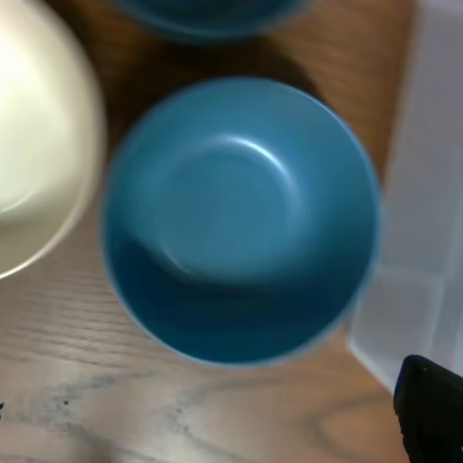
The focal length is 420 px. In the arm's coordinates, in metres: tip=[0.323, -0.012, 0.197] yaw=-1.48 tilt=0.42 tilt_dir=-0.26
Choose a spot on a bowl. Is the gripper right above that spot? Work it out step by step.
Bowl: at (241, 210)
Going straight down, the gripper lands at: (143, 265)
Offset right in the picture ≈ 0.071 m
Offset up in the picture ≈ 0.038 m
Picture right, in the arm's axes = (cos(yaw), sin(yaw)) = (cos(-1.48), sin(-1.48)) = (0.091, -0.996)
Picture up, in the arm's axes = (-sin(yaw), cos(yaw)) = (0.996, 0.091)
Move = offset right * picture right + offset up * picture up = 0.071 * (0.091, -0.996) + 0.038 * (0.996, 0.091) = (0.044, -0.067) m
New position = tip + move = (0.323, -0.012) + (0.044, -0.067) = (0.367, -0.079) m
Distance to move = sqrt(0.044^2 + (-0.067)^2) = 0.080 m
Lined up (within 0.02 m)? 0.080 >= 0.02, so no
